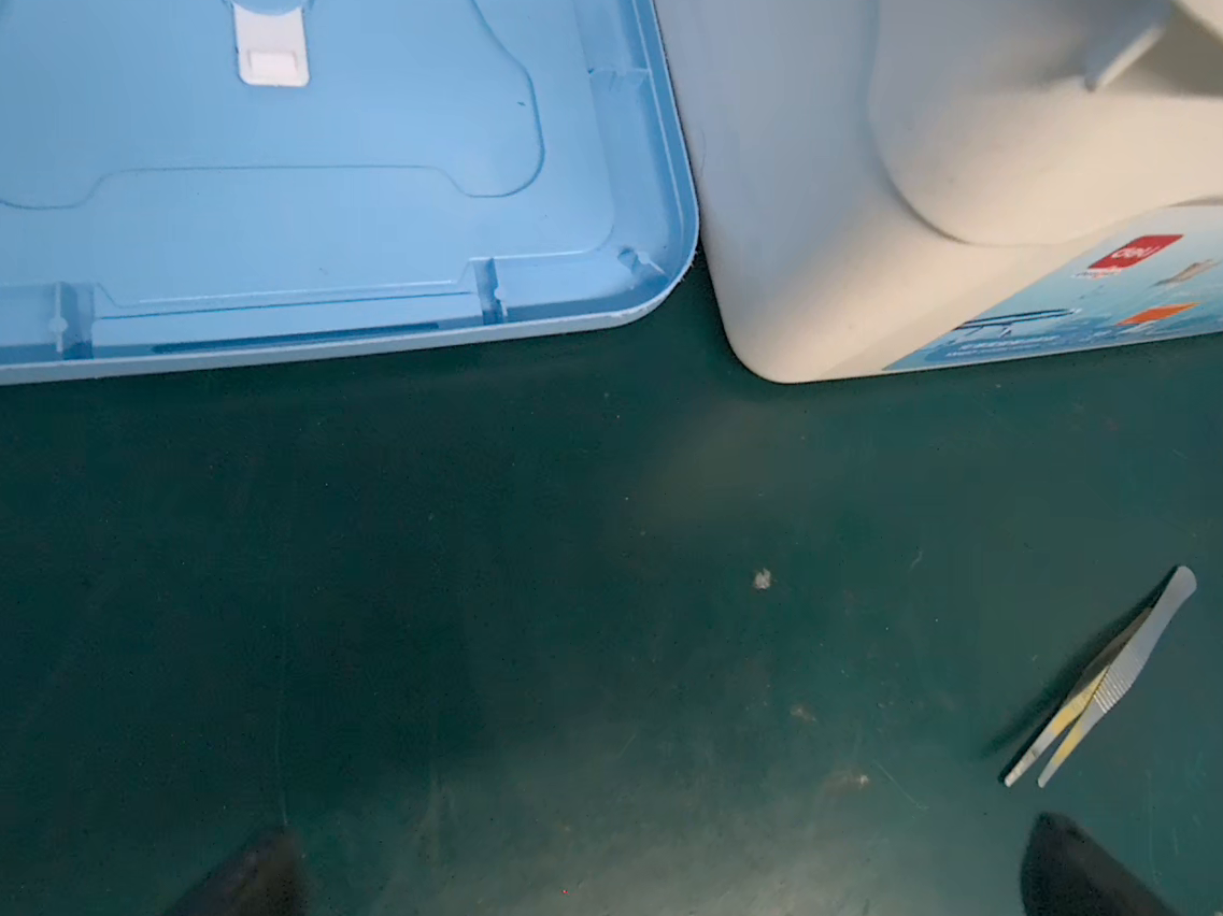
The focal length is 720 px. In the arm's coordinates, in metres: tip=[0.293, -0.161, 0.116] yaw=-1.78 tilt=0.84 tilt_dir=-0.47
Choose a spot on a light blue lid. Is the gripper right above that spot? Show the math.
Light blue lid: at (172, 59)
Going straight down, the gripper lands at: (539, 752)
Error right in the picture ≈ -0.113 m
Error up in the picture ≈ 0.173 m
Picture right, in the arm's axes = (cos(yaw), sin(yaw)) = (cos(-1.78), sin(-1.78)) = (-0.208, -0.978)
Picture up, in the arm's axes = (-sin(yaw), cos(yaw)) = (0.978, -0.208)
Move = error right × picture right + error up × picture up = -0.113 × (-0.208, -0.978) + 0.173 × (0.978, -0.208) = (0.193, 0.075) m
Target = tip + move = (0.293, -0.161) + (0.193, 0.075) = (0.486, -0.086) m
Length of the move = √(0.193² + 0.075²) = 0.207 m
Lined up (within 0.02 m)? 0.207 ≥ 0.02, so no
